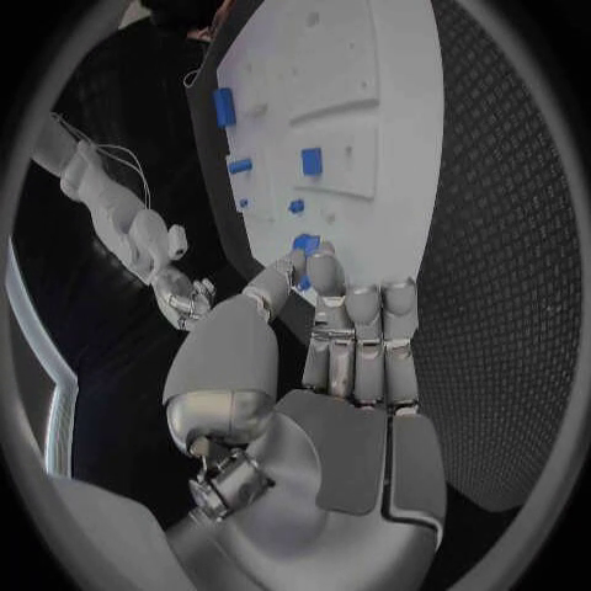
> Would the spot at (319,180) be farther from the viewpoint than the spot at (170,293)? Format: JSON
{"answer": false}
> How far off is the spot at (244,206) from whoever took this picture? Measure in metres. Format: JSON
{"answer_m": 0.305}
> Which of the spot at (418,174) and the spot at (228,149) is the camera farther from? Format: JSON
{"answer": "spot at (228,149)"}
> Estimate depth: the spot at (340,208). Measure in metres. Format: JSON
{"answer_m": 0.167}
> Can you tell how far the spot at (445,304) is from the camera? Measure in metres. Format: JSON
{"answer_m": 0.118}
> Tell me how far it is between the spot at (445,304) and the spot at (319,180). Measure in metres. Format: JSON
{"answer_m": 0.157}
